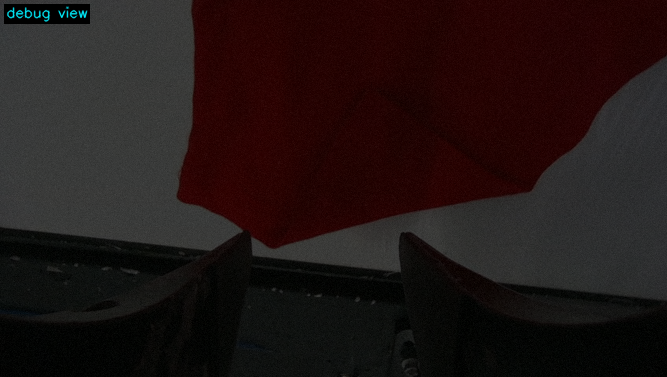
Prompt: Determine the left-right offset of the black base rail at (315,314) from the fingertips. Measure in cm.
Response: 0.9 cm to the left

